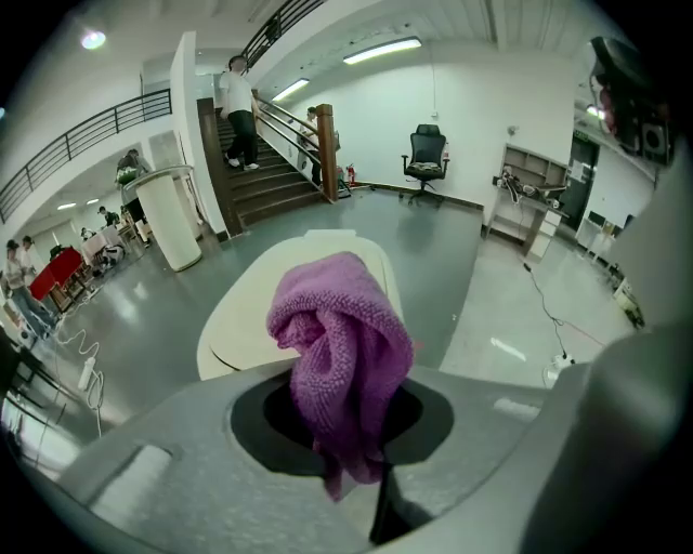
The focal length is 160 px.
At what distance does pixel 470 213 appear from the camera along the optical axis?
1.755m

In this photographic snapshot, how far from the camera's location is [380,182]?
2850 mm

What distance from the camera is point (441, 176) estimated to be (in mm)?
1806

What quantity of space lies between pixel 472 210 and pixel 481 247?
25.45 inches

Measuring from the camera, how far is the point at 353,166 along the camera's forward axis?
3046 mm

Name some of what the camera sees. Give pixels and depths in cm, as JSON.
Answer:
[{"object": "cloth", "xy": [340, 347], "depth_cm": 6.7}]

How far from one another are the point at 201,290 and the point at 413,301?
1171 millimetres

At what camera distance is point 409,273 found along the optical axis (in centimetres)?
84.2

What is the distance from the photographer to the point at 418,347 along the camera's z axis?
50.8cm

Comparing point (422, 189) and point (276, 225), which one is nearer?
point (276, 225)

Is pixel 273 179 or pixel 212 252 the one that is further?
pixel 273 179

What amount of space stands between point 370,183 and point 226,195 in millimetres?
2637

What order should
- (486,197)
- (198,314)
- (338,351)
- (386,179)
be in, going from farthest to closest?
(386,179)
(486,197)
(198,314)
(338,351)

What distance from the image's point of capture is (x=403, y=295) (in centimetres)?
71.2

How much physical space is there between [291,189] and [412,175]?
1672 mm

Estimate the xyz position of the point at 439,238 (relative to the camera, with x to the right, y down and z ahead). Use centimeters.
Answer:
(74.8, -28.4, 117.0)

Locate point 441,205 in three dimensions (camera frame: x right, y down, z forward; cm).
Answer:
(136.8, -98.2, 200.9)

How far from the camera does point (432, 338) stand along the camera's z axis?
53.0cm
